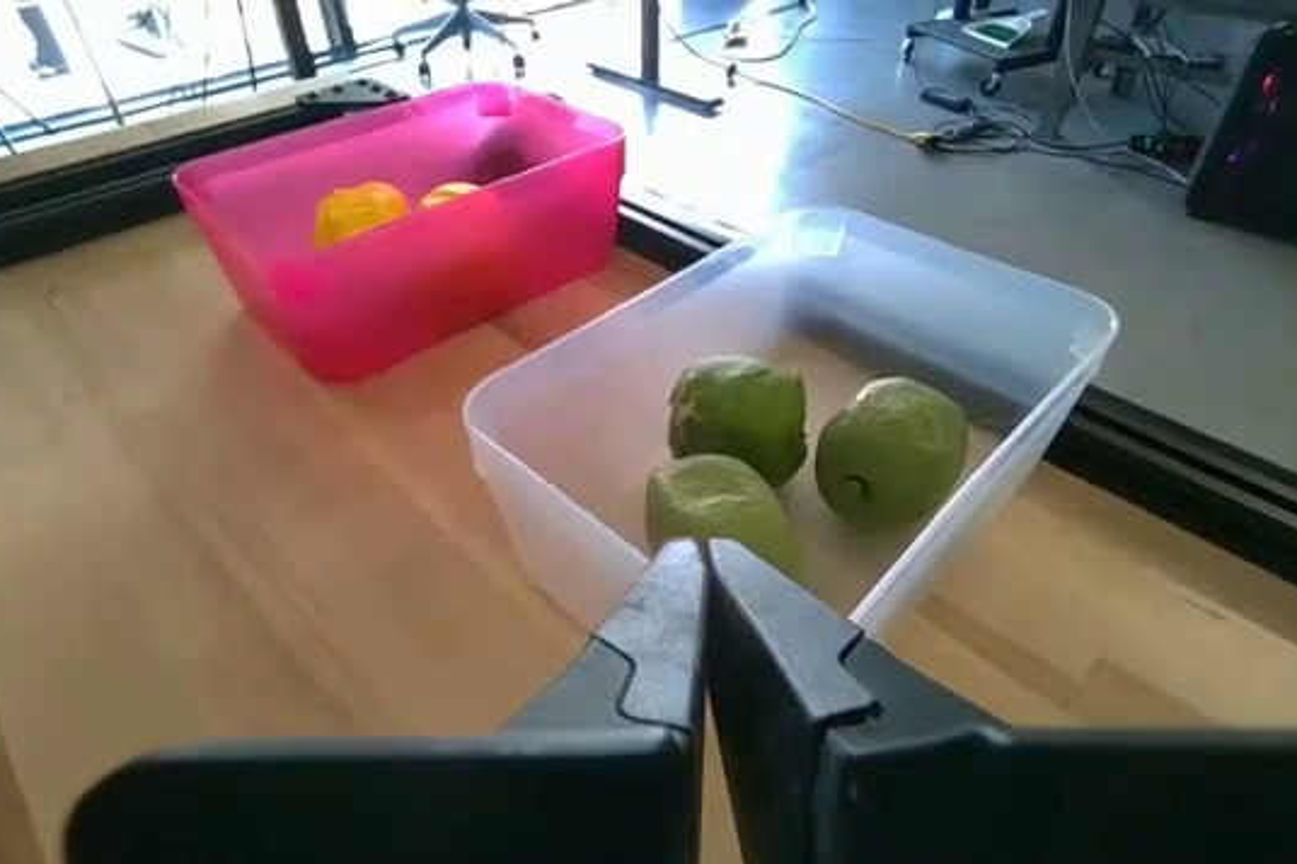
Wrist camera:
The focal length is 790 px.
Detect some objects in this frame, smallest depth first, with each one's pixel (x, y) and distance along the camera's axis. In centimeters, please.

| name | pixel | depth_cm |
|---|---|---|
| green lime | [698, 497] | 22.9 |
| green lime | [898, 448] | 24.7 |
| green lime | [748, 410] | 26.3 |
| clear plastic bin | [567, 436] | 26.5 |
| pink plastic bin | [543, 216] | 36.1 |
| yellow fruit | [344, 214] | 36.5 |

